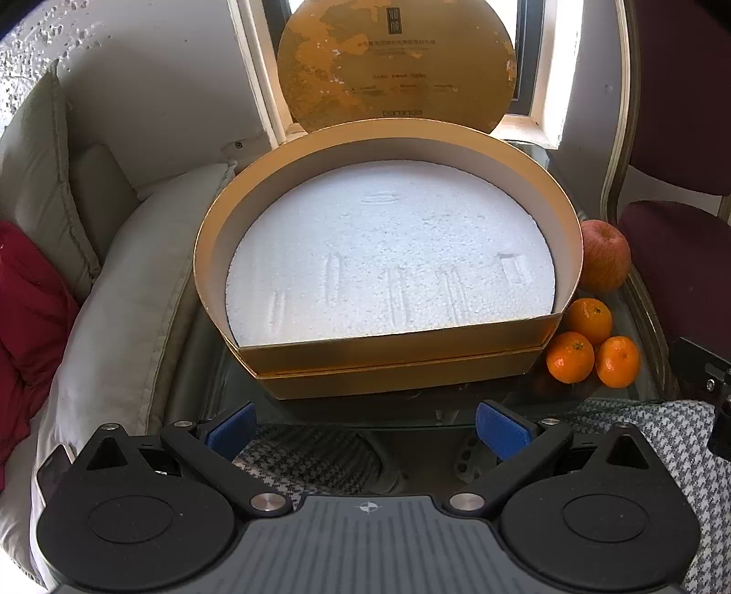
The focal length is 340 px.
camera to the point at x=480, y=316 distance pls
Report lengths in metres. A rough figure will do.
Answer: From the lens, the point at x=480, y=316 is about 0.28 metres away.
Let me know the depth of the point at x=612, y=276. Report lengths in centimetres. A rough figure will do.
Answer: From the lens, the point at x=612, y=276 is about 26 centimetres away.
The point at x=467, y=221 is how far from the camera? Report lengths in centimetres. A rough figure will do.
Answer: In camera coordinates, the point at x=467, y=221 has a depth of 34 centimetres.
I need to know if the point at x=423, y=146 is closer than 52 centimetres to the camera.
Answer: Yes.
